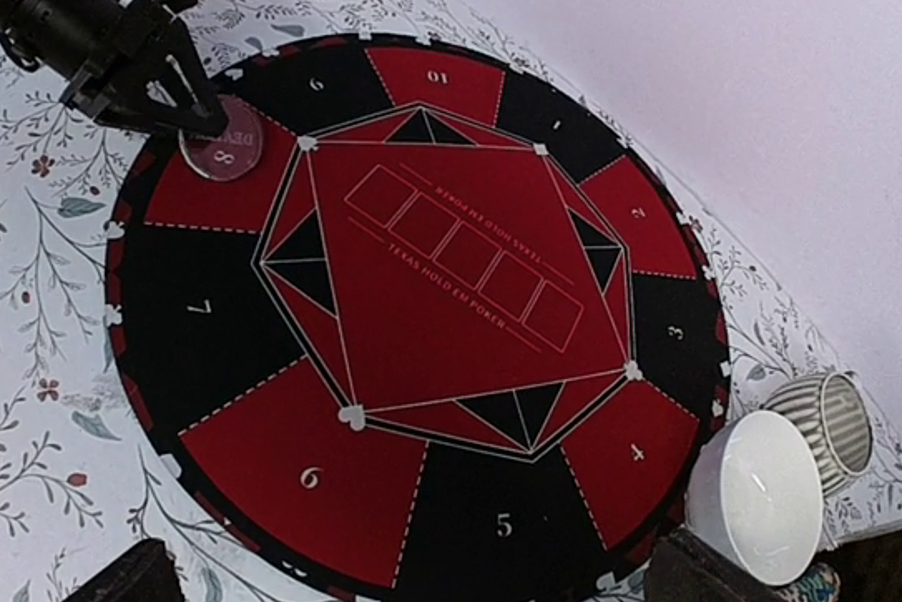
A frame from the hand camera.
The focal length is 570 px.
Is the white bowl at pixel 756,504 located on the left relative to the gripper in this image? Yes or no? no
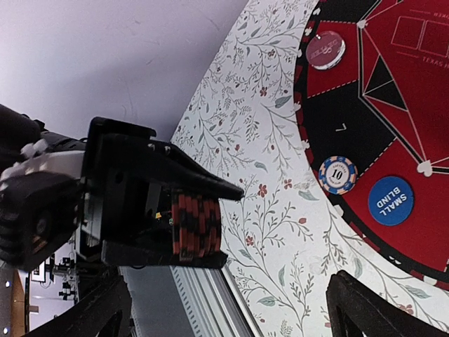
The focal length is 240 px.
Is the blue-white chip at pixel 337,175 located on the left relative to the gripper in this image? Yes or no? no
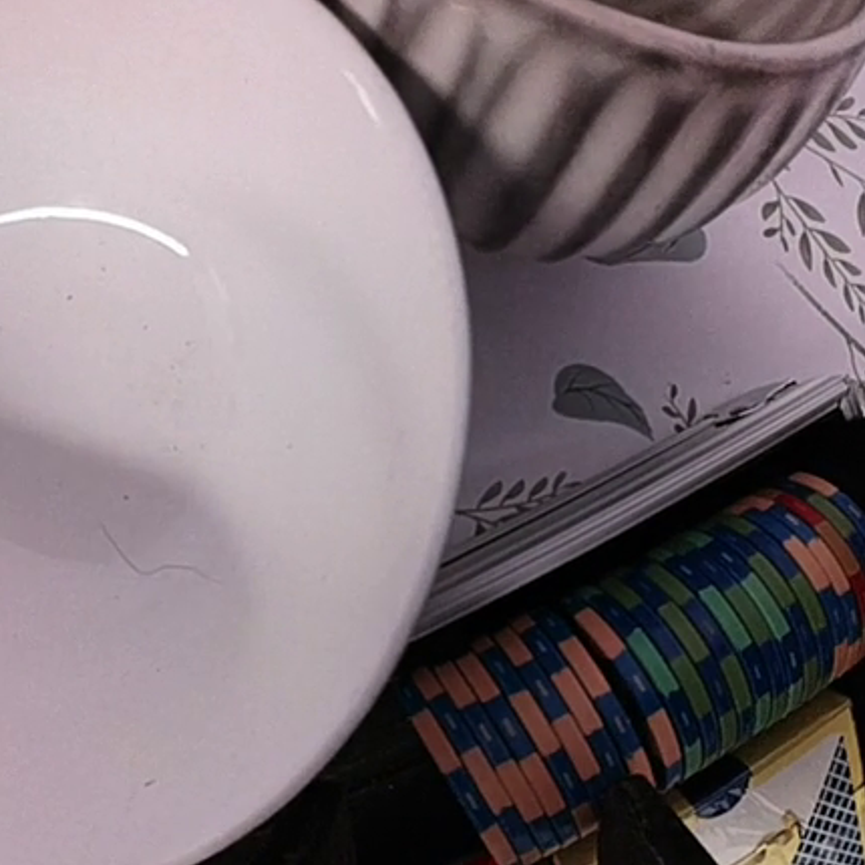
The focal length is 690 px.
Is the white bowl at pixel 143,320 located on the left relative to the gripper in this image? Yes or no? yes
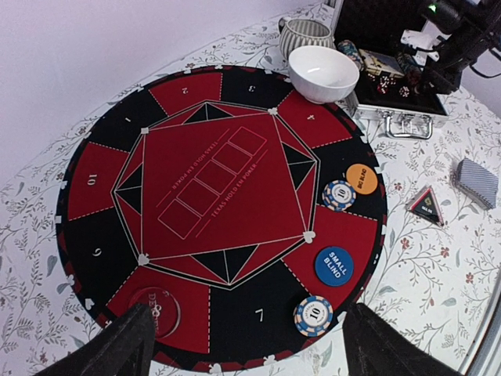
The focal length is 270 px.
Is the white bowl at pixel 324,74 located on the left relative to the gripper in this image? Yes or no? no
